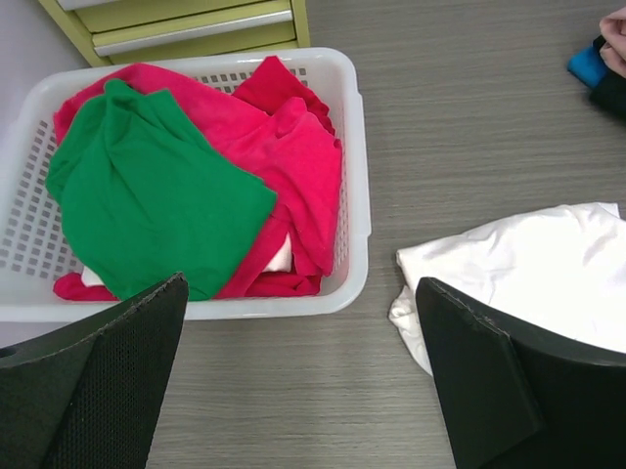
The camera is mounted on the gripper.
Starting at the middle of the photo, does the path to the white basket @ (35, 253) head towards or away from the left border? Answer: Towards.
Measuring sideways from the white basket @ (35, 253), which edge of the frame, left or right, could a ruler reach in the shortest distance? Answer: Left.
